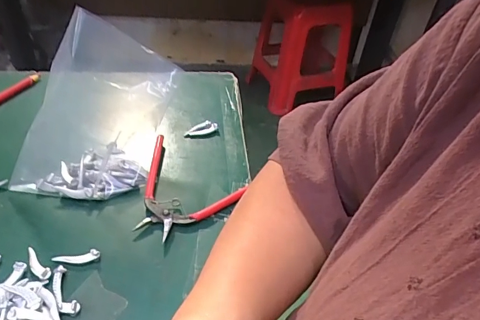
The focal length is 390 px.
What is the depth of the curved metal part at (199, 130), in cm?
47.2
